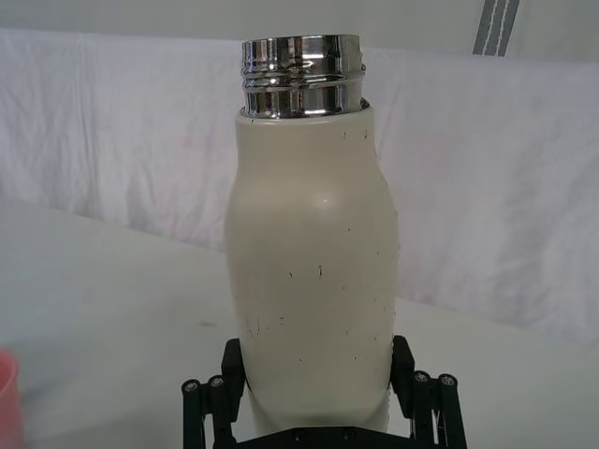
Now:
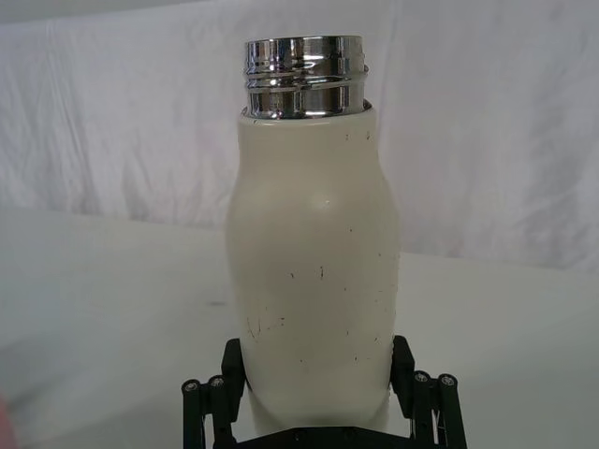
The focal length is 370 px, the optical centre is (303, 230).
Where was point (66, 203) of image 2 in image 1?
[70, 202]
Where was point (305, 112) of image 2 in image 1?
moved
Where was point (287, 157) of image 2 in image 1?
moved
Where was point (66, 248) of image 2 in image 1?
[68, 250]
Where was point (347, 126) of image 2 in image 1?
moved
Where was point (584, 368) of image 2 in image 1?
[525, 422]
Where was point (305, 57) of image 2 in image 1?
moved
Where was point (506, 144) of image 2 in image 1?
[485, 208]
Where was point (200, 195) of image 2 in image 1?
[201, 214]
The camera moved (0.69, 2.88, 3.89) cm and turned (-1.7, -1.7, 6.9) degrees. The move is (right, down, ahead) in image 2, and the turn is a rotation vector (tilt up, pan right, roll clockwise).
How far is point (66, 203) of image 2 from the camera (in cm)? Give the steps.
Same point in image 1: (70, 202)
Lens distortion: small
Corrected for the turn = (70, 202) rotated by (1.7, 1.7, -6.9) degrees = (82, 219)
Shift in x = 82 - 66 = 16 px
Pixels from centre = 82 - 303 = -221 px
Depth = (focal length · move right - pixels from centre · move ahead) / shift = (370 · 0.69 - (-221) · 3.89) / 16 = (255.3 - (-859.69)) / 16 = 1114.99 / 16 = 69.7 cm
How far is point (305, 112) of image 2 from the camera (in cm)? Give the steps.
Same point in image 1: it moved, so can't triangulate
Depth by eye ≈ 11.0 cm
